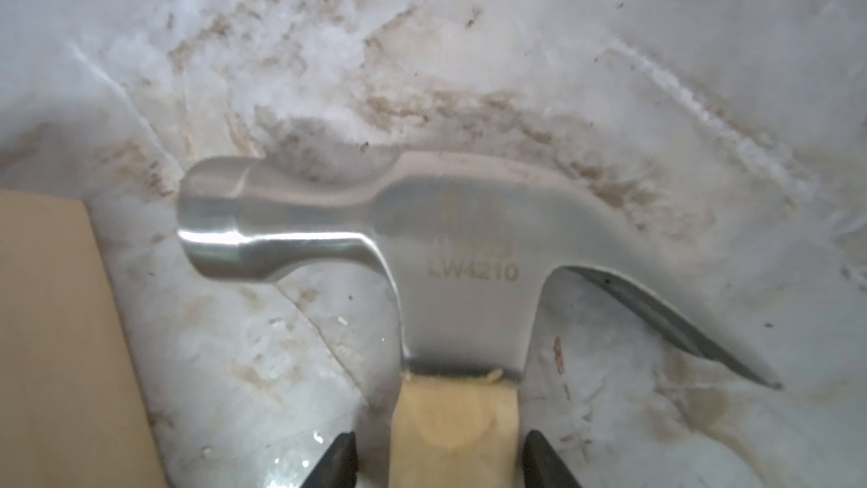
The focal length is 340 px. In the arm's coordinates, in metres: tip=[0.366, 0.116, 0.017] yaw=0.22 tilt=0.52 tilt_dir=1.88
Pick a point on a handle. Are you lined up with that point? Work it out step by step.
Handle: at (455, 419)
Going straight down, the gripper lands at: (442, 452)
Error right in the picture ~ 0.004 m
Error up in the picture ~ 0.019 m
Picture right, in the arm's axes = (cos(yaw), sin(yaw)) = (cos(0.22), sin(0.22)) = (0.976, 0.218)
Picture up, in the arm's axes = (-sin(yaw), cos(yaw)) = (-0.218, 0.976)
Move = error right * picture right + error up * picture up = 0.004 * (0.976, 0.218) + 0.019 * (-0.218, 0.976) = (0.000, 0.019) m
Goal = tip + move = (0.366, 0.116) + (0.000, 0.019) = (0.366, 0.135) m
Distance to move = sqrt(0.000**2 + 0.019**2) = 0.019 m
Lined up (within 0.02 m)? 0.019 < 0.02, so yes
